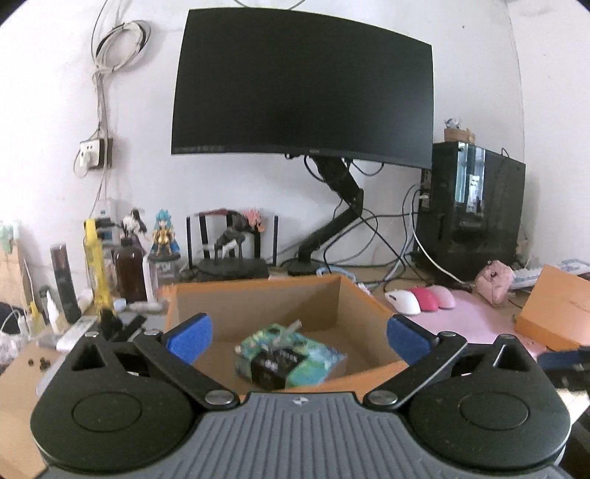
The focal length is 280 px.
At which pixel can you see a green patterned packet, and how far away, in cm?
[295, 356], 34.8 cm

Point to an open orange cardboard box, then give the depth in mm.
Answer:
[258,291], 442 mm

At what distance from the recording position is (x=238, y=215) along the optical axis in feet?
2.518

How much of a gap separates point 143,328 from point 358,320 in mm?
400

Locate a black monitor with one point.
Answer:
[302, 96]

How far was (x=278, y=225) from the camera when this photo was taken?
82.5 centimetres

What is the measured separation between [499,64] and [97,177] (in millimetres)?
1640

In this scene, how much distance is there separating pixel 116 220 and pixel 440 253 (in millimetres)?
1011

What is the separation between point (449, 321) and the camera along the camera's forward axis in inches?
21.52

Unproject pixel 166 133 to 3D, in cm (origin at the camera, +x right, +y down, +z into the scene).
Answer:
(-40.3, -35.2, 68.8)

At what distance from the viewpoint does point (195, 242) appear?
0.777m

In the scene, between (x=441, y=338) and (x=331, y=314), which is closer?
(x=441, y=338)

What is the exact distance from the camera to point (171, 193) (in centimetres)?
74.4

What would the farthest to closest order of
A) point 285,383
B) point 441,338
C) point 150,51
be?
point 150,51 → point 285,383 → point 441,338

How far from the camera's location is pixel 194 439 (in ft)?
0.139

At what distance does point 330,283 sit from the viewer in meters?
0.483

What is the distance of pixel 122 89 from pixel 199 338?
903 millimetres

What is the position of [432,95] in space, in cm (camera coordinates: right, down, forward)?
(31.6, -38.5, 54.5)

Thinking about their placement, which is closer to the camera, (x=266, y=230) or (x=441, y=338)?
(x=441, y=338)

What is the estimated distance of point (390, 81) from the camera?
1.705ft
